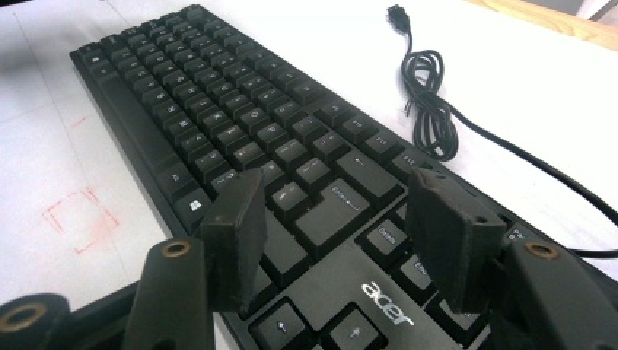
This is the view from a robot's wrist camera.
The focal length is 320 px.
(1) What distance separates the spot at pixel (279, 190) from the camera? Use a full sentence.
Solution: From the lens, the spot at pixel (279, 190) is about 16.0 cm away.
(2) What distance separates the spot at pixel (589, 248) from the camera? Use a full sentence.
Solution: From the lens, the spot at pixel (589, 248) is about 15.5 cm away.
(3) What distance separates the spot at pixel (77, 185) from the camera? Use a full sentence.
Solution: From the lens, the spot at pixel (77, 185) is about 19.3 cm away.
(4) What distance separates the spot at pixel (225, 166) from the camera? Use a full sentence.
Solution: From the lens, the spot at pixel (225, 166) is about 17.1 cm away.
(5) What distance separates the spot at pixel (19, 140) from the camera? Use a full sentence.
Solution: From the lens, the spot at pixel (19, 140) is about 22.2 cm away.
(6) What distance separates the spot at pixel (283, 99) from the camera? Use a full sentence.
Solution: From the lens, the spot at pixel (283, 99) is about 20.5 cm away.
